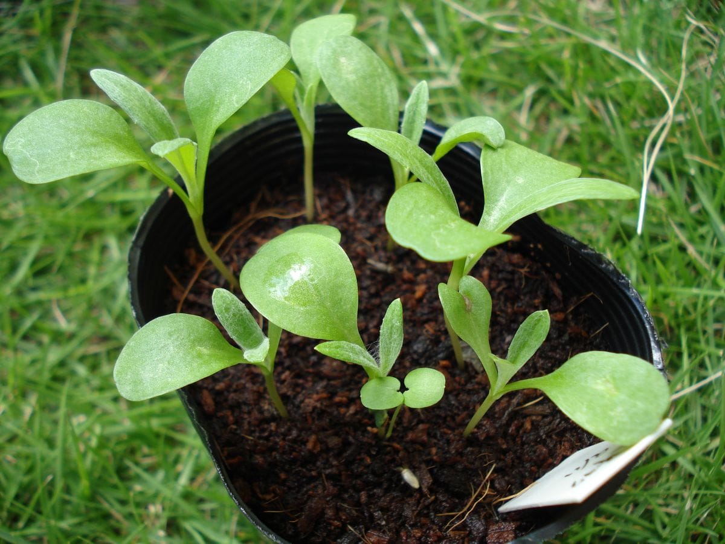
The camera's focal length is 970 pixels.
How much does the green seedling leaf at (608, 395) measure along its longest side in mm?
=> Roughly 26 mm
100 mm of clearance, enough for the seedling at (501, 193)?
=> Yes
How wide must the gripper open to fit around the green seedling leaf at (608, 395) in mm?
=> Roughly 14 mm
which of the green stem at (452, 333) and the green seedling leaf at (608, 395) does the camera see from farther away
=> The green stem
